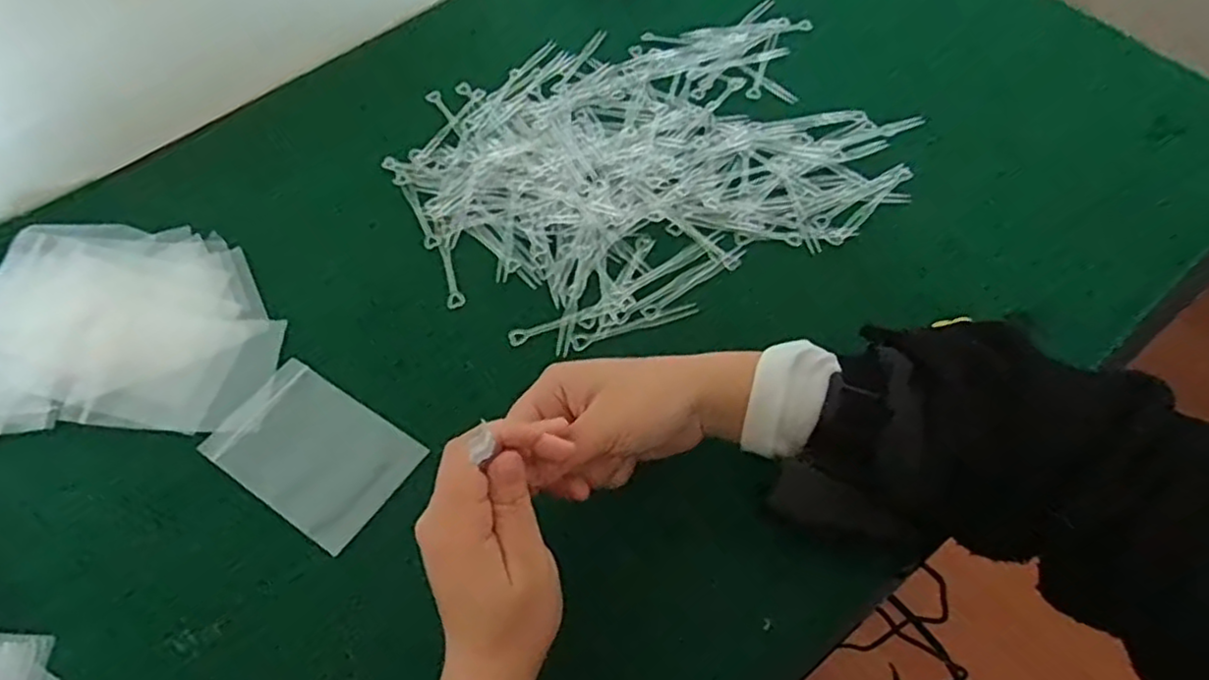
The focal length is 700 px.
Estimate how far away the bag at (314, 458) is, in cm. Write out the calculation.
Edge pixels: (248, 399), (383, 505)
Physical span: about 10.7 cm
Apparent span = sqrt((383 - 248)^2 + (505 - 399)^2) = 172 px
Depth = focal length * physical span / apparent span = 700 * 10.7 / 172 = 43.5 cm
